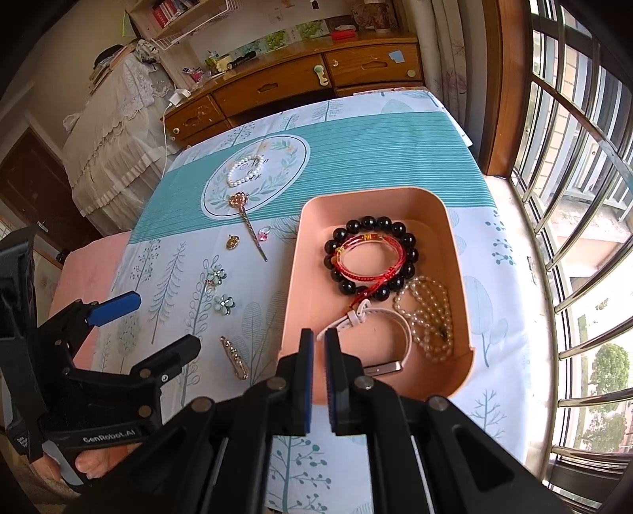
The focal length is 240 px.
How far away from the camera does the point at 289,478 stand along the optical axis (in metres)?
0.15

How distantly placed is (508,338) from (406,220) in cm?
15.2

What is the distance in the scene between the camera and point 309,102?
79.5 cm

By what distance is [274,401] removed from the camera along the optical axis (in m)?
0.07

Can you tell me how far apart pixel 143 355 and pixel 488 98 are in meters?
0.99

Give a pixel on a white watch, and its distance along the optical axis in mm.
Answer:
[395,316], 181 mm

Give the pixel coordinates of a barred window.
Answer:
[573,197]

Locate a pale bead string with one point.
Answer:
[431,312]

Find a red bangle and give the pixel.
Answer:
[356, 272]

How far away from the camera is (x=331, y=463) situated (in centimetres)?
15.2

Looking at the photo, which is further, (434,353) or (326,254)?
(326,254)

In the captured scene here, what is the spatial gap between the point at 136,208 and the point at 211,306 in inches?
62.70

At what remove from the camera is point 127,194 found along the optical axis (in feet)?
3.85

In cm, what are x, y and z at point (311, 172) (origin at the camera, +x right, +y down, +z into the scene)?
(-0.9, -13.8, 31.5)

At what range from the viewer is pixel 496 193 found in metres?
0.59

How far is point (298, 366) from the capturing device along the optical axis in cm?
8.5

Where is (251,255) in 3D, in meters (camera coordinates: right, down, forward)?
(-0.077, -0.020, 0.277)

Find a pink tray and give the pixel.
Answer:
[312,237]

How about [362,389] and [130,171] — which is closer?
[362,389]

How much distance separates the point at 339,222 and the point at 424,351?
151 mm

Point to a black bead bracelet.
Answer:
[370, 226]

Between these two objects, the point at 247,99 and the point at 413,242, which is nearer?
the point at 413,242

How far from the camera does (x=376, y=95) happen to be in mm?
390
